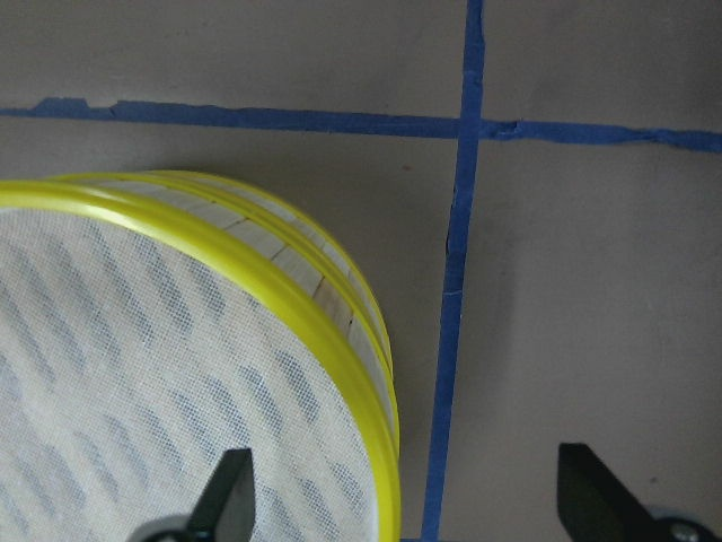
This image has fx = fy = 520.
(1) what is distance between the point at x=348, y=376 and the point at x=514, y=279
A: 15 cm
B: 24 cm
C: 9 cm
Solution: A
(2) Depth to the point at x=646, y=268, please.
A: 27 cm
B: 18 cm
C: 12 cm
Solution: A
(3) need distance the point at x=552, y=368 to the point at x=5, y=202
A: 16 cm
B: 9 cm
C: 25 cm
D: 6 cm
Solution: C
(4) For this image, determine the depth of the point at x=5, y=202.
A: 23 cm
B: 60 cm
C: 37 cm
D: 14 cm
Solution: D
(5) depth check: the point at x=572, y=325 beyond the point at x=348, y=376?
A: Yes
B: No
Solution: A
